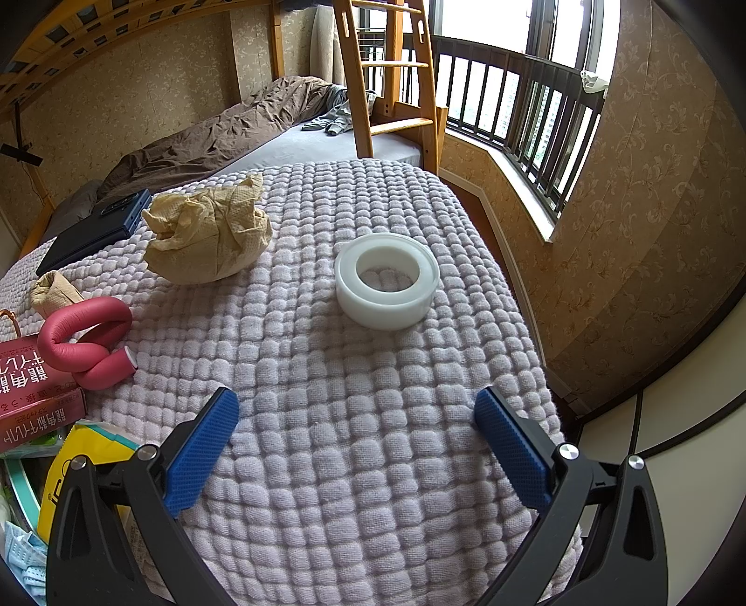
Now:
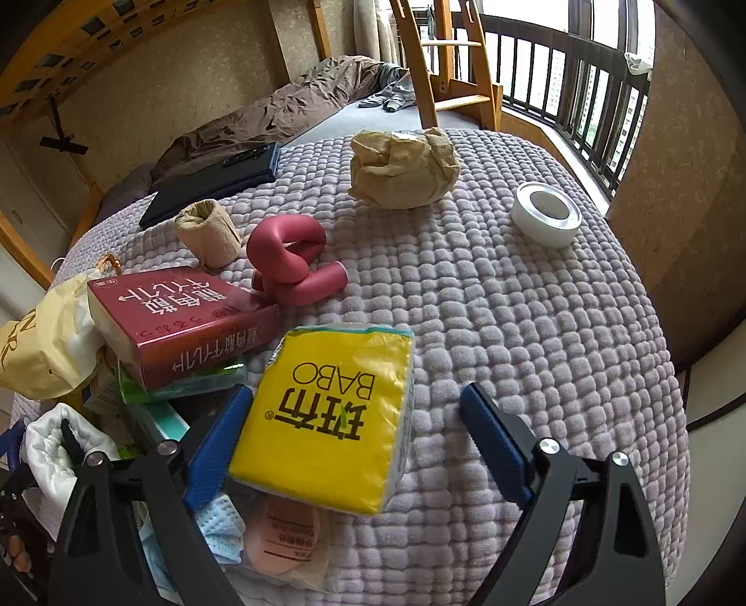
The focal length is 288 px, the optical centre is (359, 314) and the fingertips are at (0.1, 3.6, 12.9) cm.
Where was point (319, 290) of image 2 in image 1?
[104, 379]
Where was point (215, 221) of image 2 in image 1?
[53, 295]
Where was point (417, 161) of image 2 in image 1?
[194, 232]
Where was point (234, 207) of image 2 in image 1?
[91, 268]
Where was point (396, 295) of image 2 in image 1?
[169, 392]
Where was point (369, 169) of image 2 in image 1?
[153, 243]
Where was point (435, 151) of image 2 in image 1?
[228, 213]
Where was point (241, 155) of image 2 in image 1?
[114, 207]
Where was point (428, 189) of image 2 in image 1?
[213, 263]
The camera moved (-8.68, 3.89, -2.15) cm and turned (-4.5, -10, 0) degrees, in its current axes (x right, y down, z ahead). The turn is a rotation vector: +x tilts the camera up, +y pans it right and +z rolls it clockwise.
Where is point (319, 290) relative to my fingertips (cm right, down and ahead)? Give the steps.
In image 1: (104, 379)
Lens distortion: too large to triangulate
Estimated depth ~ 13.9 cm
Right of the camera = (x - centre x) * depth / focal length = (319 - 359) * 13.9 / 288 = -1.9 cm
Down from the camera = (y - centre y) * depth / focal length = (290 - 314) * 13.9 / 288 = -1.2 cm
From the fingertips = (right, down, depth) - fingertips = (-1.9, -1.2, 13.9) - (0.1, 3.6, 12.9) = (-2.0, -4.8, 1.0) cm
If I closed now, would that point be between the fingertips? no
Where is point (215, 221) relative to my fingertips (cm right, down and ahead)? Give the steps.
In image 1: (53, 295)
Lens distortion: too large to triangulate
Estimated depth ~ 15.2 cm
Right of the camera ~ -8.7 cm
Down from the camera ~ -5.6 cm
From the fingertips = (right, down, depth) - fingertips = (-8.7, -5.6, 15.2) - (0.1, 3.6, 12.9) = (-8.8, -9.2, 2.3) cm
If I closed now, would that point be between the fingertips? no
